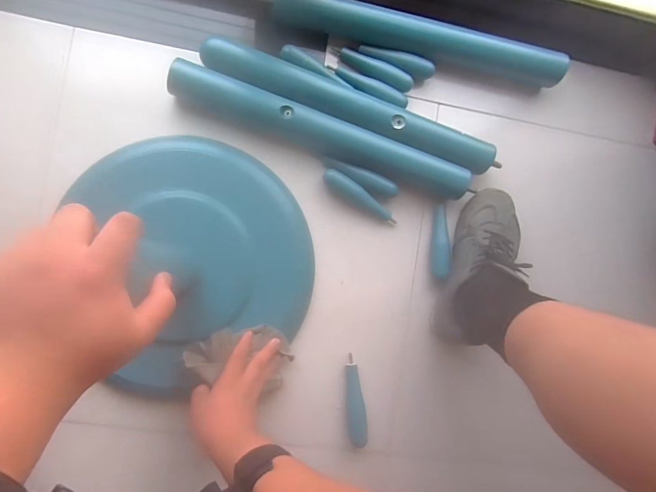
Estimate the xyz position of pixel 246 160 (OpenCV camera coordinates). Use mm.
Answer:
(-128, -133, 586)

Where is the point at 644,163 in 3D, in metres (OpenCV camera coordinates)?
(0.542, -0.142, 0.709)

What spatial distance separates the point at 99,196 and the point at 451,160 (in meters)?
0.529

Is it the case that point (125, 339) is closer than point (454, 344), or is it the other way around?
point (125, 339)

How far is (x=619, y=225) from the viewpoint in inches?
29.80

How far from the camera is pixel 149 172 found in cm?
53.7

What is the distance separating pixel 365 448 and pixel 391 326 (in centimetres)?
19.5

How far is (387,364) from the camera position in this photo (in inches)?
25.16

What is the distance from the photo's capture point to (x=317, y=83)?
23.03 inches

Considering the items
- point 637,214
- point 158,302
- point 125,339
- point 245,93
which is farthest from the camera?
point 637,214

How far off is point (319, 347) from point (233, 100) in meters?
0.404

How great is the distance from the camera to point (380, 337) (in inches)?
25.17

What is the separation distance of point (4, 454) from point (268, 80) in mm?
543

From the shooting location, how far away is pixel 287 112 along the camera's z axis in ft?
1.851

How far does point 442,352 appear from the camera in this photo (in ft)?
2.110

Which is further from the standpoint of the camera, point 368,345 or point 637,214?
point 637,214

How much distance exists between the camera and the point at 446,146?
2.012 feet

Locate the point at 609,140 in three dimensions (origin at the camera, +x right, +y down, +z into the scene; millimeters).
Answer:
(520, -197, 759)

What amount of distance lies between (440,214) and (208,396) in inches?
17.70

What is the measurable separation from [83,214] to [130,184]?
1.001ft

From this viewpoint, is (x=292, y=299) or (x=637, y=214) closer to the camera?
(x=292, y=299)

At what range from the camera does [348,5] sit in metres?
0.594

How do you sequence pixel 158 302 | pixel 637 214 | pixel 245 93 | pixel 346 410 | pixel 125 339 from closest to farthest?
pixel 125 339 → pixel 158 302 → pixel 245 93 → pixel 346 410 → pixel 637 214
